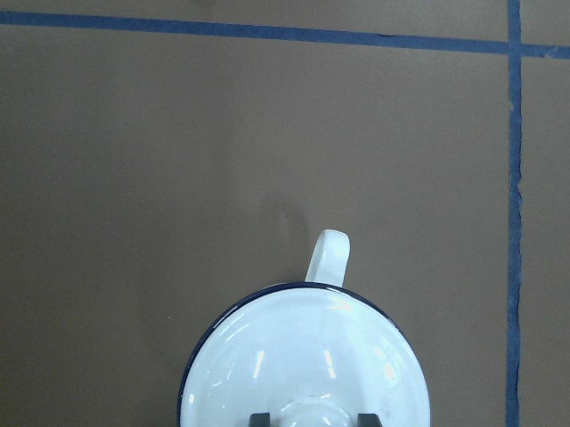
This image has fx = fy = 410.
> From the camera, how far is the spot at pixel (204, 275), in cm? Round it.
29cm
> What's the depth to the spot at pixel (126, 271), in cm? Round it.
28cm
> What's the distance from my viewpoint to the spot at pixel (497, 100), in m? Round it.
0.30m
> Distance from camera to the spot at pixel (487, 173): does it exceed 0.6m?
No
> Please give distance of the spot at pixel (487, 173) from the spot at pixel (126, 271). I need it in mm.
264mm
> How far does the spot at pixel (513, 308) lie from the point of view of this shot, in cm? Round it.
29cm
